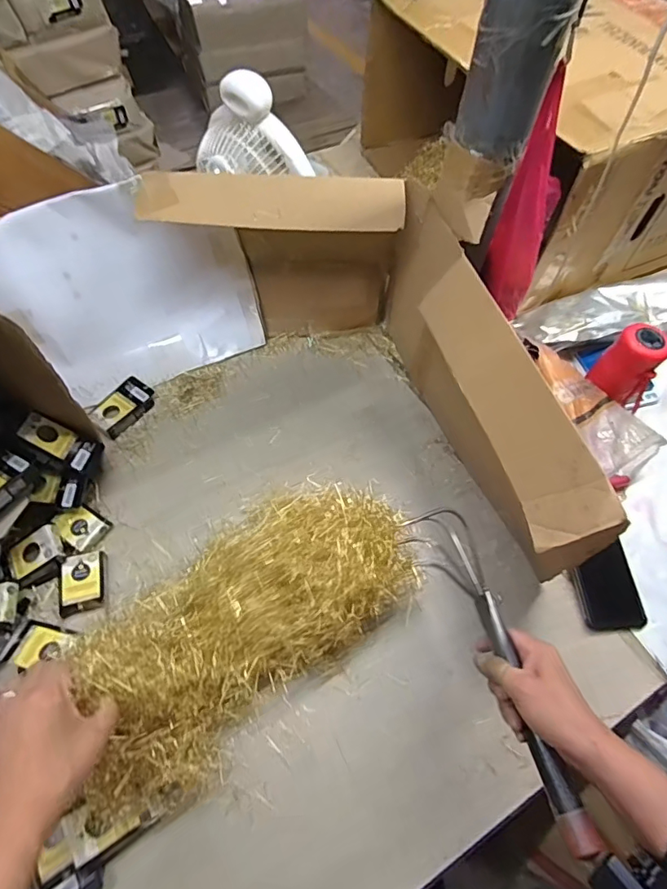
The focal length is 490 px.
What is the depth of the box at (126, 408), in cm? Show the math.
Opposite edges: (99, 429), (148, 386)
Physical size ≈ 10.2 cm
Size in the image = √((148 - 99)² + (429 - 386)²) = 65 px
Distance = focal length · physical size / size in the image = 490 · 10.2 / 65 = 76.9 cm
